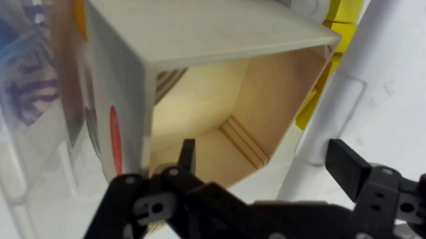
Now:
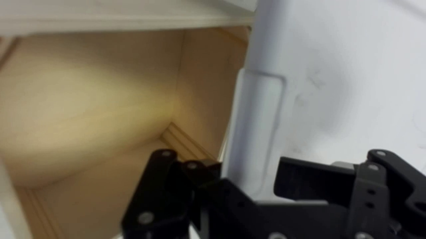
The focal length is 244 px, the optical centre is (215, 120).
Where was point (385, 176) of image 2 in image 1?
on the gripper
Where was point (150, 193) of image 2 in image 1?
on the gripper
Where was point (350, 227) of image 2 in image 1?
on the gripper
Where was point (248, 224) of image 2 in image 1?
on the gripper
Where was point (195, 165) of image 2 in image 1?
on the gripper
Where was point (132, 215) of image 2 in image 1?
on the gripper
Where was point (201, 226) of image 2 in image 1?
on the gripper
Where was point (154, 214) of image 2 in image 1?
on the gripper
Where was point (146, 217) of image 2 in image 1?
on the gripper
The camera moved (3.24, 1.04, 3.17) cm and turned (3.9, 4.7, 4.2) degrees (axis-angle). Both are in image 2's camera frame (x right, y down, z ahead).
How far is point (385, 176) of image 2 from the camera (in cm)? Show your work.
Same point in image 1: it moves with the camera, so can't triangulate
Depth by eye ≈ 11.3 cm
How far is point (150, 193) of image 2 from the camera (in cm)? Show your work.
Same point in image 1: it moves with the camera, so can't triangulate
Depth by eye ≈ 9.9 cm
